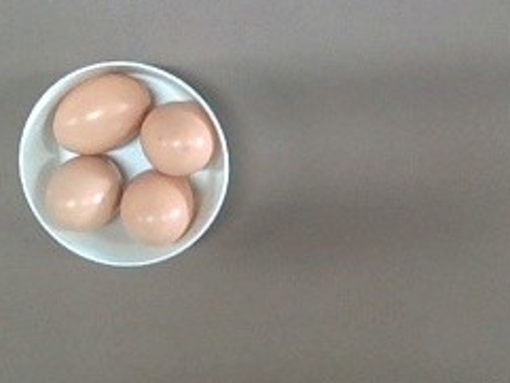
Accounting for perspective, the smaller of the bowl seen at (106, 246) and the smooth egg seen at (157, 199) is the smooth egg.
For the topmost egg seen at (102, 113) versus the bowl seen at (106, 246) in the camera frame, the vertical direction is up.
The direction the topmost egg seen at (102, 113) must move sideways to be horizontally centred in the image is right.
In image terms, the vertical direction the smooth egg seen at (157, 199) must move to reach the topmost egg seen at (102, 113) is up.
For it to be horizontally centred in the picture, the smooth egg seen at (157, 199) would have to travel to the right.
